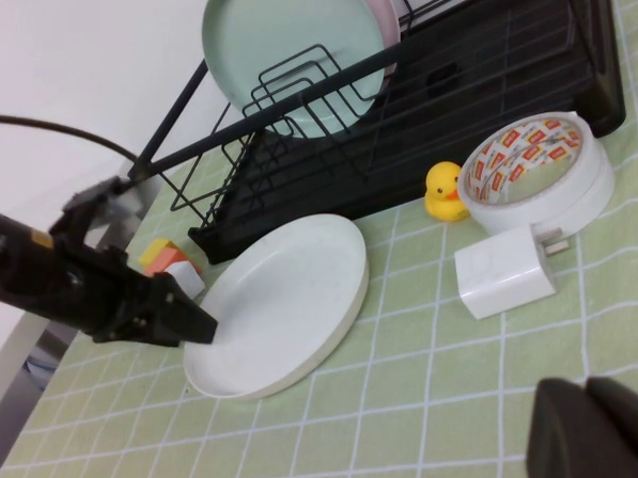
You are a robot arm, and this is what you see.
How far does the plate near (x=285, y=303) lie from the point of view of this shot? approximately 548 mm
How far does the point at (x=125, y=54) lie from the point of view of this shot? approximately 862 mm
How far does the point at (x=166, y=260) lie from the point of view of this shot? approximately 662 mm
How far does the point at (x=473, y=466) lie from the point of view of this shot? approximately 356 mm
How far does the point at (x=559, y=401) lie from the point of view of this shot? approximately 104 mm
